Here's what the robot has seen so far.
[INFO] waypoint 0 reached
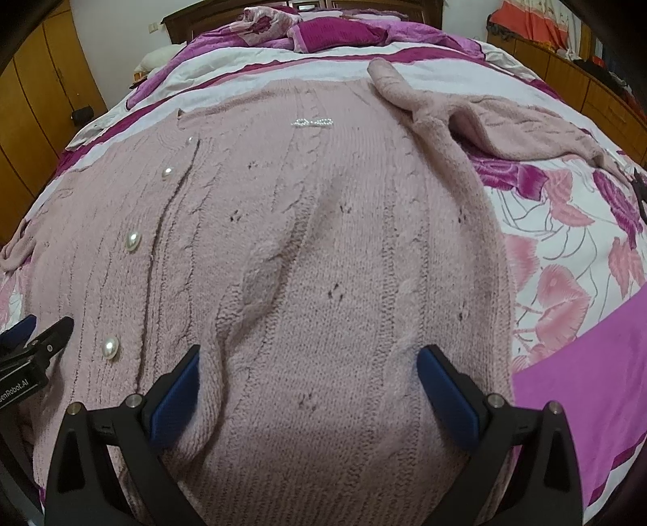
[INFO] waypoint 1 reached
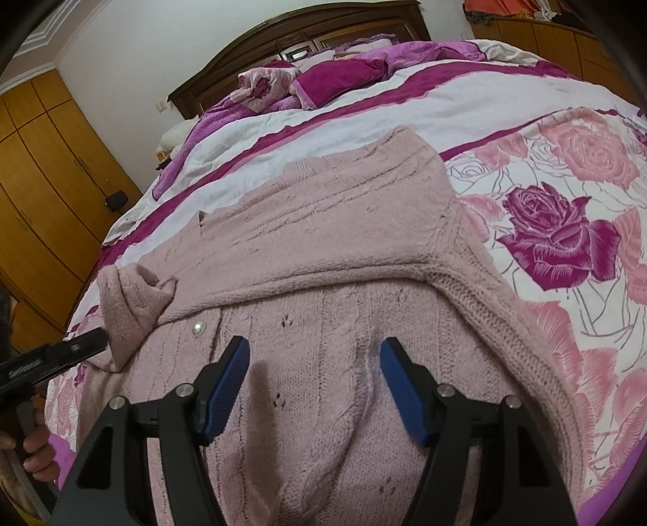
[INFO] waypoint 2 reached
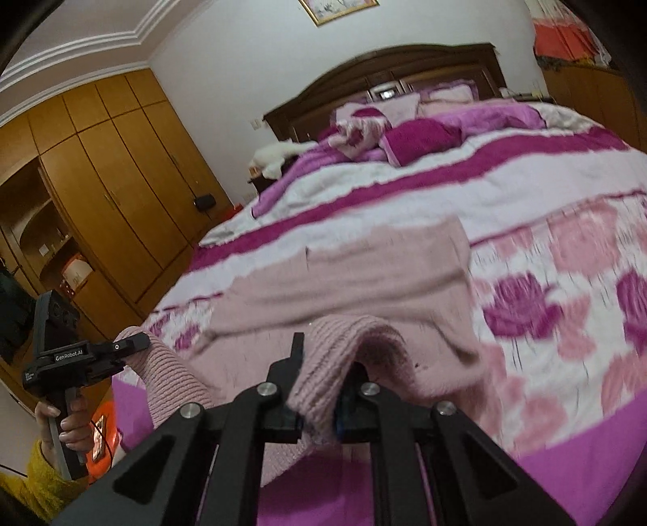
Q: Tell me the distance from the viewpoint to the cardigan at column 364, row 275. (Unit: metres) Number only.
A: 0.338
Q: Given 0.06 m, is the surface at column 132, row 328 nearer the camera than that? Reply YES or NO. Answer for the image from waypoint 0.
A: NO
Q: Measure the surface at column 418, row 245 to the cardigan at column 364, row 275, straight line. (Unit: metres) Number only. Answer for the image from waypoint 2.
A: 0.095
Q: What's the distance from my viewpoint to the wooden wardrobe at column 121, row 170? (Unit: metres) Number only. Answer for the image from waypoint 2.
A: 1.501
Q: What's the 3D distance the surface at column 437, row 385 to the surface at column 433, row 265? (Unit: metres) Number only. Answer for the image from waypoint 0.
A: 0.054
